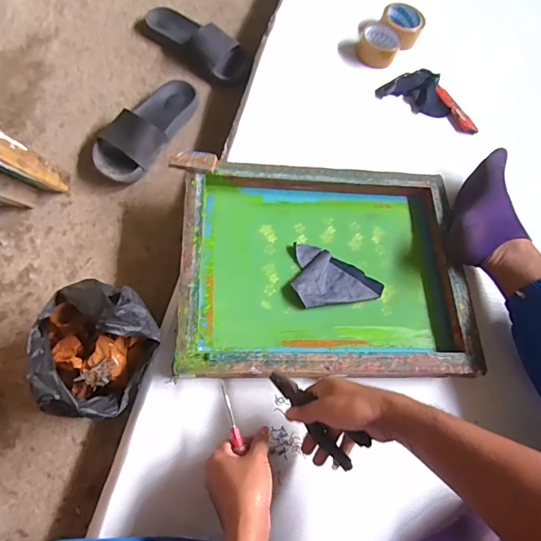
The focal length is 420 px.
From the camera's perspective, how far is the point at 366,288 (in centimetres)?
67.0

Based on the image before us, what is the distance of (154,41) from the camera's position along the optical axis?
903 mm

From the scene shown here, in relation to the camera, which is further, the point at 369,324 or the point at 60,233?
the point at 60,233

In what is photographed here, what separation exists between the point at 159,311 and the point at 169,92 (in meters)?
0.438

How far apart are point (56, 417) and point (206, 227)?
36.7 cm

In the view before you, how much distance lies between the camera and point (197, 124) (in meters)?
0.849

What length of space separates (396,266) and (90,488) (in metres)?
0.577

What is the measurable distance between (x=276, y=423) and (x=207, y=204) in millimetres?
364

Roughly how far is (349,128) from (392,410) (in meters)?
0.617

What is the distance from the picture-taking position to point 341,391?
47.5 centimetres

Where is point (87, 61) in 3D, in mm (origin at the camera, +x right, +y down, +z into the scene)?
(-384, -438, 876)

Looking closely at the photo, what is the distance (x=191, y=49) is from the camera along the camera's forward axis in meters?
0.891

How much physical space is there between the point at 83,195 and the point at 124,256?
14.9 cm

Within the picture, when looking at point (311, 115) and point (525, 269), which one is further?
point (311, 115)

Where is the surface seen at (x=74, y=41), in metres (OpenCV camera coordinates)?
(-0.419, -0.490, 0.893)

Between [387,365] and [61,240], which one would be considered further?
[61,240]

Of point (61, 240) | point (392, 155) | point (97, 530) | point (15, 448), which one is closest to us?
point (97, 530)

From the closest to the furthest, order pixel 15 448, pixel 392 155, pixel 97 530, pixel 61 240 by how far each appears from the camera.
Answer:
pixel 97 530 → pixel 15 448 → pixel 61 240 → pixel 392 155

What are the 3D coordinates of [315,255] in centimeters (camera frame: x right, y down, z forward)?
(7.4, -2.5, 69.1)

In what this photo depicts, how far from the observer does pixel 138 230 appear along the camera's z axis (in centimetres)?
74.9

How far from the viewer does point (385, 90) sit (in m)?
0.835

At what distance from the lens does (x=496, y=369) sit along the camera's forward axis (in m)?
0.665

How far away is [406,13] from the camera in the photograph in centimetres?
88.7
